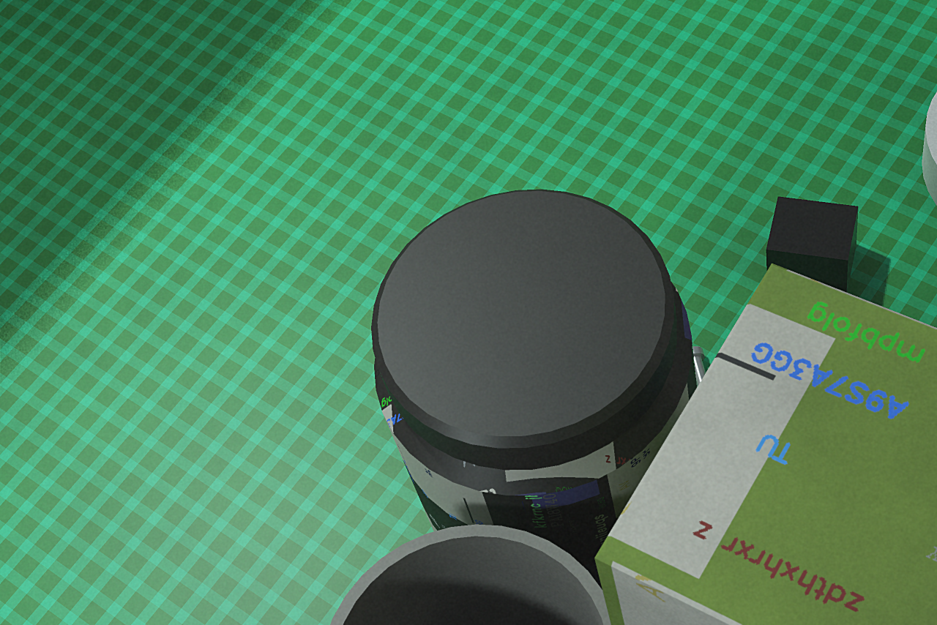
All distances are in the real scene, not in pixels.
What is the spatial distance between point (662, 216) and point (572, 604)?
198 millimetres

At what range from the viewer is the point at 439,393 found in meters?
0.39

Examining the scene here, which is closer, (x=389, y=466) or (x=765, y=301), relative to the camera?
(x=765, y=301)

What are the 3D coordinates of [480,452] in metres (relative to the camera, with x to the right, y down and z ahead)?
(0.003, 0.032, 0.382)

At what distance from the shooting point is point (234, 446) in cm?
54.4

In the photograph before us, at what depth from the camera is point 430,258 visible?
0.41 m

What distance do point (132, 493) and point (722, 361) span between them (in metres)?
0.27

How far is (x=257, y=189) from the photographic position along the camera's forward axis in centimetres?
60.0

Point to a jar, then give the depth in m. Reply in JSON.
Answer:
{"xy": [531, 364], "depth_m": 0.386}

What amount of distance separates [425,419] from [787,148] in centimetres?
23.6

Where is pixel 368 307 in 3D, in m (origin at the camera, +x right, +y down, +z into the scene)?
(-0.034, -0.002, 0.564)

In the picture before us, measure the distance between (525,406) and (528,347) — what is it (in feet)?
0.05

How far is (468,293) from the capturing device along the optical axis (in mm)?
400

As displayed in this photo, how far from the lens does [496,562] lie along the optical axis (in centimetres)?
39.9

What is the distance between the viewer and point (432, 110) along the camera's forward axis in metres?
0.61

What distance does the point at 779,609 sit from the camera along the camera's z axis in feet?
0.97

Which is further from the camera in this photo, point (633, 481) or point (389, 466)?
point (389, 466)

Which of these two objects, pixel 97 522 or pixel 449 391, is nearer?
pixel 449 391
